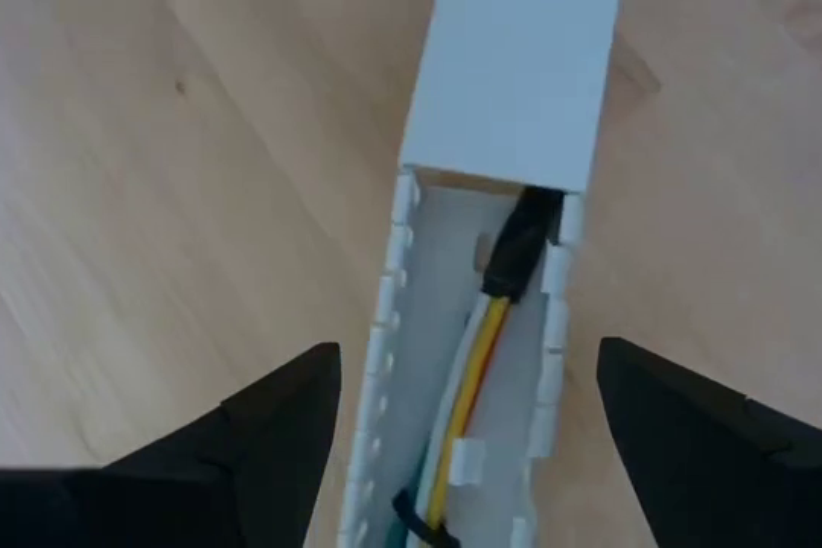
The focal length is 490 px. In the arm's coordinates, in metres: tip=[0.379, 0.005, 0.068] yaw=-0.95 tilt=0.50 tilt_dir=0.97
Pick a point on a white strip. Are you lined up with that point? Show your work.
White strip: at (446, 402)
Spot straight below the gripper: (484, 355)
Gap right in the image ≈ -0.012 m
Gap up in the image ≈ -0.016 m
Image right, in the arm's axes = (cos(yaw), sin(yaw)) = (cos(-0.95), sin(-0.95)) = (0.582, -0.813)
Image up, in the arm's axes = (-sin(yaw), cos(yaw)) = (0.813, 0.582)
Move = gap right · image right + gap up · image up = -0.012 · (0.582, -0.813) + (-0.016) · (0.813, 0.582) = (-0.020, 0.000) m
Goal = tip + move = (0.379, 0.005) + (-0.020, 0.000) = (0.359, 0.005) m
Distance to move = √((-0.020)² + 0.000²) = 0.02000 m
Lined up (within 0.02 m)? 0.02000 ≥ 0.02, so no
